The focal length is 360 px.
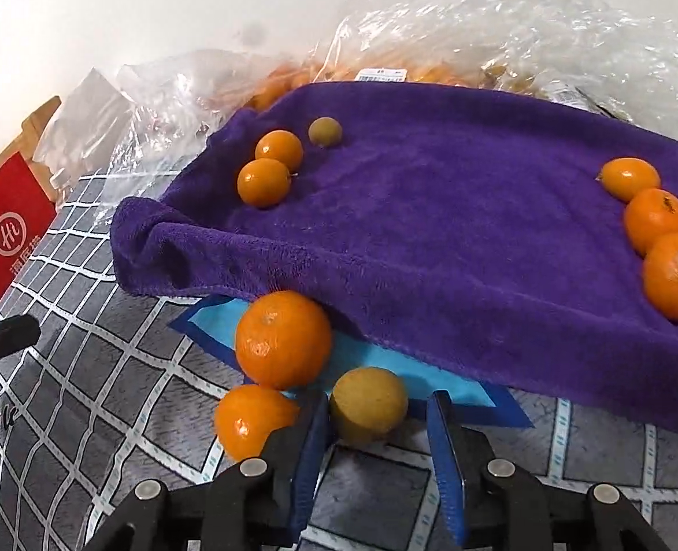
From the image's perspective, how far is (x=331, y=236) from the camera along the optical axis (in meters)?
0.19

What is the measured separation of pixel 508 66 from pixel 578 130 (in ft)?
0.35

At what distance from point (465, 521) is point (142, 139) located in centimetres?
41.0

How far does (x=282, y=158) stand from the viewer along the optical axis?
228 millimetres

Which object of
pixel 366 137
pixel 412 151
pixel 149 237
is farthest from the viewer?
pixel 366 137

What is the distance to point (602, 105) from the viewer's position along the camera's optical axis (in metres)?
0.21

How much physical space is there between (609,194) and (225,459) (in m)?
0.26

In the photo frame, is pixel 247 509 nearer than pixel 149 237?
Yes

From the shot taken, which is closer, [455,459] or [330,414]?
[455,459]

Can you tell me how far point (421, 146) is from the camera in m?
0.24

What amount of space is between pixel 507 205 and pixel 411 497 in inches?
6.31

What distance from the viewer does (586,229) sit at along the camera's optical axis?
0.532 feet

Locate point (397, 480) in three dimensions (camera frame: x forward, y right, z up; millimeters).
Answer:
(108, 19, -71)

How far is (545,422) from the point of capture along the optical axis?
10.8 centimetres

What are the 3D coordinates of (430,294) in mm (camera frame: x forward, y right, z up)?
(117, 31, -6)

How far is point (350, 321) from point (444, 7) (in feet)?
1.12

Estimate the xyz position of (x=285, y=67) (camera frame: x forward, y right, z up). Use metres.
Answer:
(0.356, -0.067, 0.238)

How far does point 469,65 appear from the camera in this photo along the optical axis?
294 mm

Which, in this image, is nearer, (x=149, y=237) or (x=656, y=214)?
(x=656, y=214)

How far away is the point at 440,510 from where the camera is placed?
0.317ft

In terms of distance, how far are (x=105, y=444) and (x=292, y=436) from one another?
119mm

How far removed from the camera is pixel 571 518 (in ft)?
0.17

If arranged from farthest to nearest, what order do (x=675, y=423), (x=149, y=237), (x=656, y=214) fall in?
(x=149, y=237) → (x=656, y=214) → (x=675, y=423)
